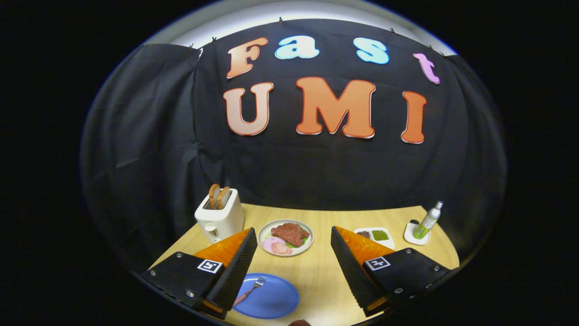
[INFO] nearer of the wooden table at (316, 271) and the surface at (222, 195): The wooden table at (316, 271).
